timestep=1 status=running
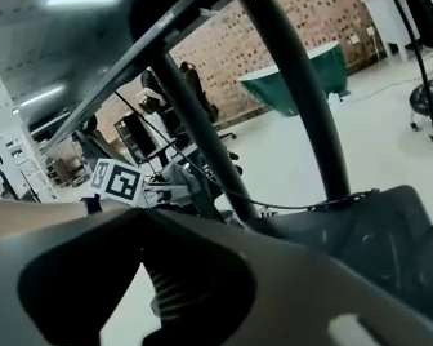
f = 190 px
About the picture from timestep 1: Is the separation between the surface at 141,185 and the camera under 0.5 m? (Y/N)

Y

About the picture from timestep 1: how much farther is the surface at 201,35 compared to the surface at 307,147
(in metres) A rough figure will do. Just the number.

0.7

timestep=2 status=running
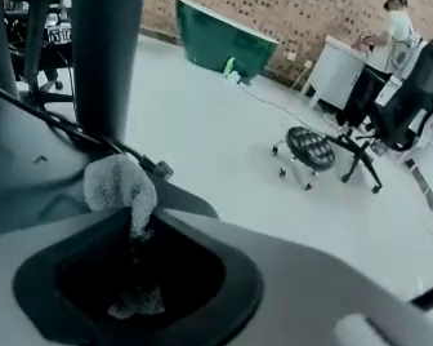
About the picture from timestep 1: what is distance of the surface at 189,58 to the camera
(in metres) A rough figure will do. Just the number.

2.8

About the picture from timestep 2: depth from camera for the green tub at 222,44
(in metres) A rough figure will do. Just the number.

1.9

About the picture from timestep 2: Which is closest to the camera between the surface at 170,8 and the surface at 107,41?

surface at 107,41

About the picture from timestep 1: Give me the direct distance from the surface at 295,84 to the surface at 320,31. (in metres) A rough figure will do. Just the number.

2.8

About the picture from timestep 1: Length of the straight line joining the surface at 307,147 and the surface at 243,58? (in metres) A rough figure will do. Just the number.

1.7

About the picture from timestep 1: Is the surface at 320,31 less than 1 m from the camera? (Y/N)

N

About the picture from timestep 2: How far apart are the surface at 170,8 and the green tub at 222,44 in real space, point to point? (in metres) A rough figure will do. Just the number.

1.1

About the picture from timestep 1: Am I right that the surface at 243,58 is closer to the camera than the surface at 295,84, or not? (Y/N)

N

